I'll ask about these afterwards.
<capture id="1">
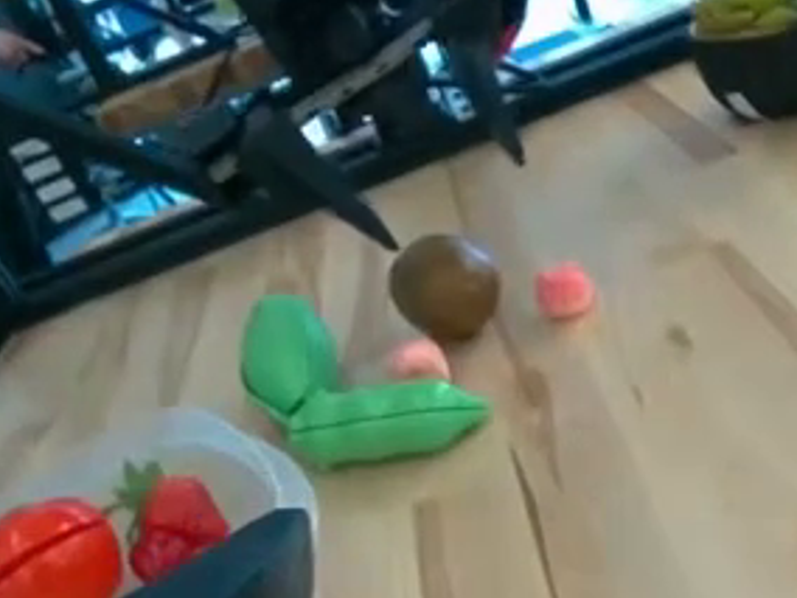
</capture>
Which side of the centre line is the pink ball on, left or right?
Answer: Right
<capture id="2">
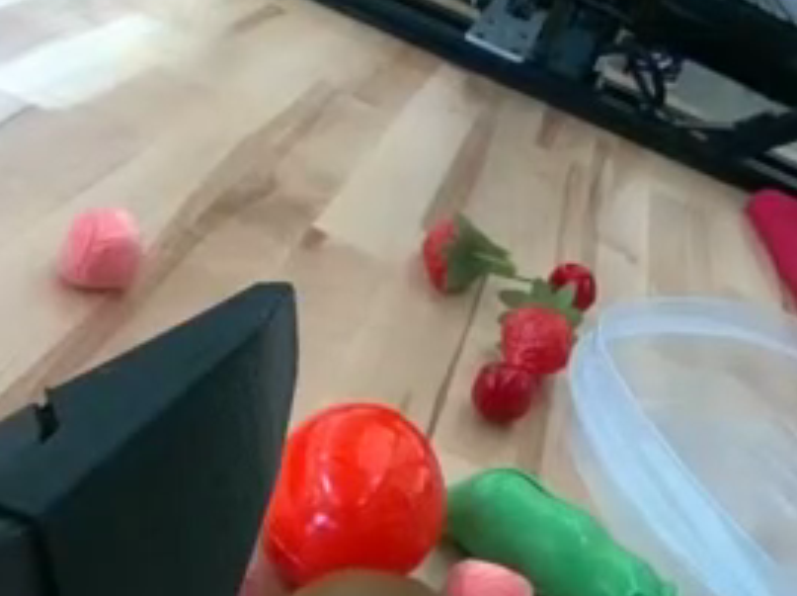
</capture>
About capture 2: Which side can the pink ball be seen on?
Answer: Left
